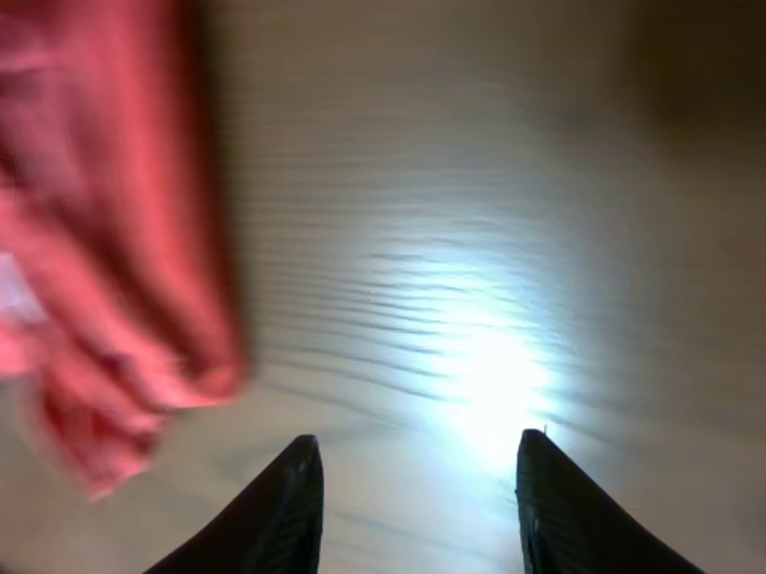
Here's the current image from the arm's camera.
[request] How far the fingers are from the red cloth located at (x=43, y=72)? Tell me briefly.
[reply] About 0.178 meters straight-line.
